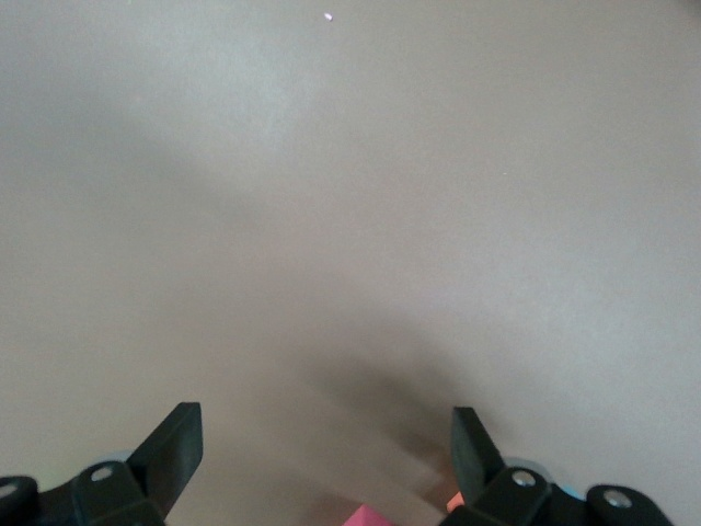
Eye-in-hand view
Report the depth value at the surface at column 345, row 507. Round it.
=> 49 cm
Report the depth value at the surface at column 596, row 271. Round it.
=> 45 cm
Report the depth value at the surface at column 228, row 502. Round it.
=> 50 cm
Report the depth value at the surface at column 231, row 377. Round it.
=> 47 cm
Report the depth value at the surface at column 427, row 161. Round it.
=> 43 cm
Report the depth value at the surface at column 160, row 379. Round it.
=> 47 cm
